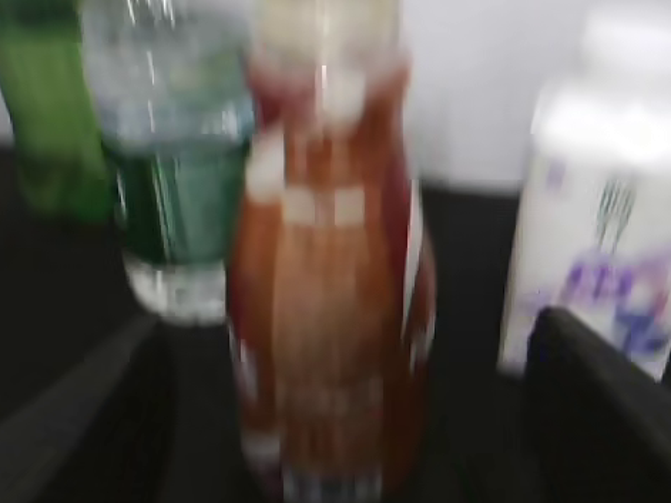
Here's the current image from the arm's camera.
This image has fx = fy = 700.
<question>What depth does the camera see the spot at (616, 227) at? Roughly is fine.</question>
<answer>15 centimeters</answer>
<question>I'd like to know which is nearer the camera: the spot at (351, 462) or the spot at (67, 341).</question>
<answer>the spot at (351, 462)</answer>
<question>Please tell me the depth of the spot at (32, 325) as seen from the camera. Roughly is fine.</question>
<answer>22 centimeters</answer>
